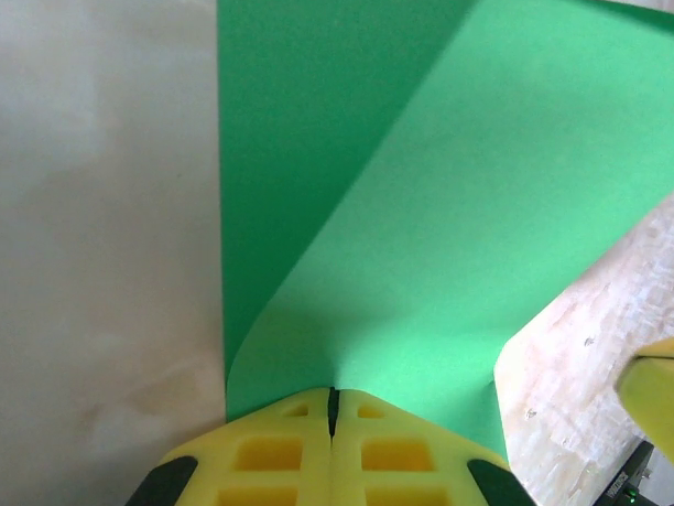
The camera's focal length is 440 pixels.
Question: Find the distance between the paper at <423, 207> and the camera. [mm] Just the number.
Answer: 88

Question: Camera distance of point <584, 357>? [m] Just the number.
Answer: 0.211

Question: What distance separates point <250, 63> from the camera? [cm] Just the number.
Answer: 5.7

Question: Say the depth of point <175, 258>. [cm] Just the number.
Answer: 5.9

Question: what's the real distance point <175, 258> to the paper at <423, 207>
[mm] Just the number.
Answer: 50

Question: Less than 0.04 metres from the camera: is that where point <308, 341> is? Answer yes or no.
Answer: No.

